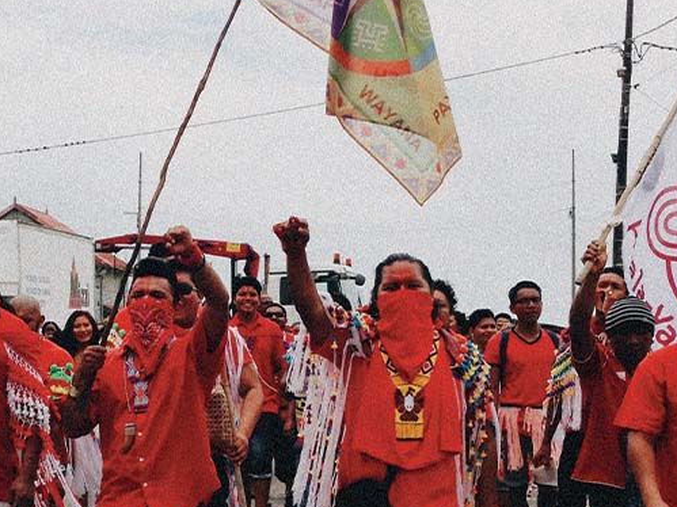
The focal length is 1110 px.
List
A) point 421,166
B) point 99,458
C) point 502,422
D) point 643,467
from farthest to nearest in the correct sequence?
1. point 502,422
2. point 99,458
3. point 421,166
4. point 643,467

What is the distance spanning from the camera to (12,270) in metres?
18.0

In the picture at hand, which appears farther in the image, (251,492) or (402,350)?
(251,492)

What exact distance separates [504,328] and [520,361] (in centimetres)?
47

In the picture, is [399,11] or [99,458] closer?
[399,11]

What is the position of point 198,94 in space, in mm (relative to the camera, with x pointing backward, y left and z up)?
(-4694, 590, 671)

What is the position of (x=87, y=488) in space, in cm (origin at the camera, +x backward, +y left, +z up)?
(-657, 152, -143)

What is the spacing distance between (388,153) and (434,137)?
213 mm

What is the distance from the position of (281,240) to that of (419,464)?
988 millimetres

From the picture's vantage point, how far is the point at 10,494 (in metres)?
4.64

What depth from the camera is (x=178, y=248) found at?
3935mm

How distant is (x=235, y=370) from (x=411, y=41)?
5.58 feet

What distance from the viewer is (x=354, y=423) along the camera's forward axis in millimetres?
4400

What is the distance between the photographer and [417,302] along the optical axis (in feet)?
14.8

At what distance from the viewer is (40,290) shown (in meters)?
19.0

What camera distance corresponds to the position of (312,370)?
16.9 feet

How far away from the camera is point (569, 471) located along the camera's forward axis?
21.2 feet

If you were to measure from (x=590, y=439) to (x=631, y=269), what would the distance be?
1038mm

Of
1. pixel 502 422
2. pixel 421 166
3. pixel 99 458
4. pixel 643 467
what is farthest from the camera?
pixel 502 422

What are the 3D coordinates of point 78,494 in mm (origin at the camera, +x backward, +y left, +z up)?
(-6609, 1586, -1473)

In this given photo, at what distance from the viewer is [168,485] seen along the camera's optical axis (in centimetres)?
436

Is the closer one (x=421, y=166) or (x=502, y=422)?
(x=421, y=166)

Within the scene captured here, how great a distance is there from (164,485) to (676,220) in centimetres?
324
